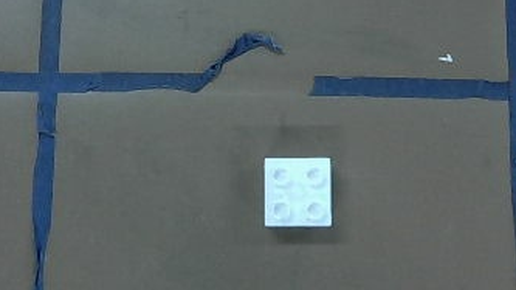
Jaw opening for the white block located at (298, 183)? No need to be exact.

3 centimetres

